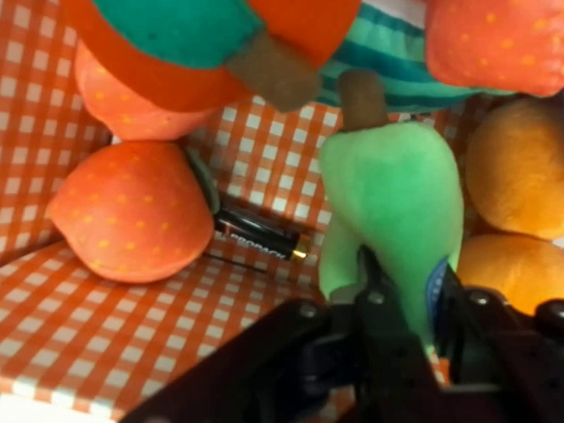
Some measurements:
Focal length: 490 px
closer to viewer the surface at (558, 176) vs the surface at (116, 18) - The surface at (116, 18).
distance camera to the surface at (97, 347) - 15.3cm.
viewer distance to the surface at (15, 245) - 17.5cm.
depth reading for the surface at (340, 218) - 16.5cm.
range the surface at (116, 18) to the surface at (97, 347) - 9.9cm.
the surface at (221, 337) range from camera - 17.2cm.
